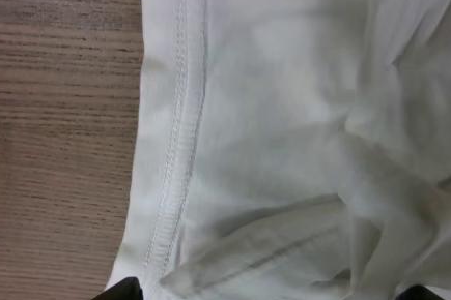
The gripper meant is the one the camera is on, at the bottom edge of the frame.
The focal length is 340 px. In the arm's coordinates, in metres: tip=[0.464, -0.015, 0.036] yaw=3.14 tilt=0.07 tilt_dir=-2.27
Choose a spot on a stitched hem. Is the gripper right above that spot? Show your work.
Stitched hem: at (173, 144)
Going straight down, the gripper lands at: (266, 242)
Error right in the image ≈ -0.031 m
Error up in the image ≈ 0.034 m
Image right, in the arm's axes = (cos(yaw), sin(yaw)) = (cos(3.14), sin(3.14)) = (-1.000, 0.002)
Image up, in the arm's axes = (-sin(yaw), cos(yaw)) = (-0.002, -1.000)
Move = error right * image right + error up * image up = -0.031 * (-1.000, 0.002) + 0.034 * (-0.002, -1.000) = (0.031, -0.034) m
Target = tip + move = (0.464, -0.015) + (0.031, -0.034) = (0.495, -0.049) m
Length of the move = sqrt(0.031^2 + (-0.034)^2) = 0.046 m
Lined up (within 0.02 m)? 0.046 >= 0.02, so no
